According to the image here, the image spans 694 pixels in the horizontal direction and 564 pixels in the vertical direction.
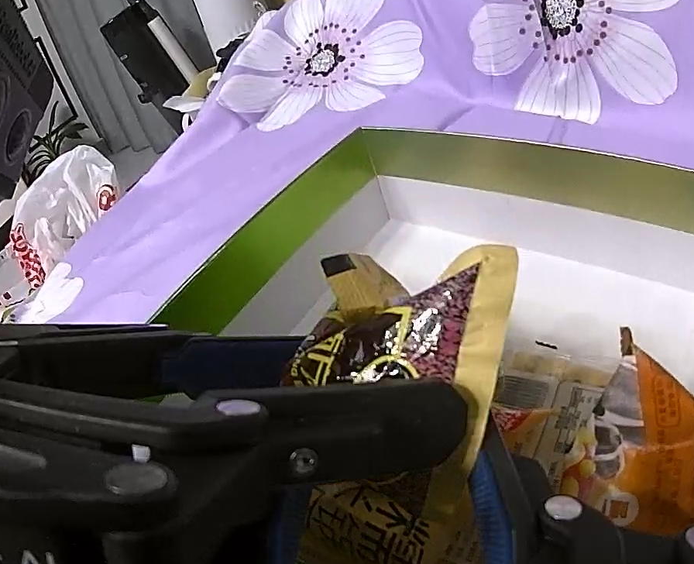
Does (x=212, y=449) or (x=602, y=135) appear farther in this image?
(x=602, y=135)

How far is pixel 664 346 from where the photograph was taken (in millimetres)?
183

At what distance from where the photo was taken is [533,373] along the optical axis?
0.596ft

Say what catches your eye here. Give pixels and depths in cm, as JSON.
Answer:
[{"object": "orange packet", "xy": [672, 442], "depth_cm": 10.3}, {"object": "white plastic bag", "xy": [60, 210], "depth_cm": 70.0}]

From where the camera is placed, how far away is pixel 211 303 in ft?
0.73

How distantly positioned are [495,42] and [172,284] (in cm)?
36.1

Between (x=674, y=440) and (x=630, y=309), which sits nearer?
(x=674, y=440)

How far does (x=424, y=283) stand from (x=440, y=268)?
15mm

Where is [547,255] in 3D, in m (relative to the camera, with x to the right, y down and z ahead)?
(0.110, -0.015, 0.246)

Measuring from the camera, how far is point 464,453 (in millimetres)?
94

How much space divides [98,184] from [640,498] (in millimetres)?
823

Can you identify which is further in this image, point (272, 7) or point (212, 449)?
point (272, 7)

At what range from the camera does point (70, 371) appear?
0.373ft

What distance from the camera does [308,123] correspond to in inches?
18.27

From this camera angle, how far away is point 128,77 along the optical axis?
163.2cm

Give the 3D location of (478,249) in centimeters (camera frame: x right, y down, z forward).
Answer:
(2.9, -0.7, 10.4)

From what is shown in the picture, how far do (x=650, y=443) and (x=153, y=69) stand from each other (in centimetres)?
138.1

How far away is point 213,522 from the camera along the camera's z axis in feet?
0.17
